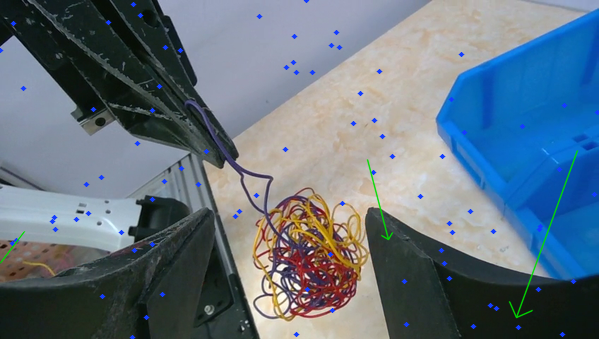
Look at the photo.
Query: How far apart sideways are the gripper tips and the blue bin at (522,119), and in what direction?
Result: right: 0.318 m
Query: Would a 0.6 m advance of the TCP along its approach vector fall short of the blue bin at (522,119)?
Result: no
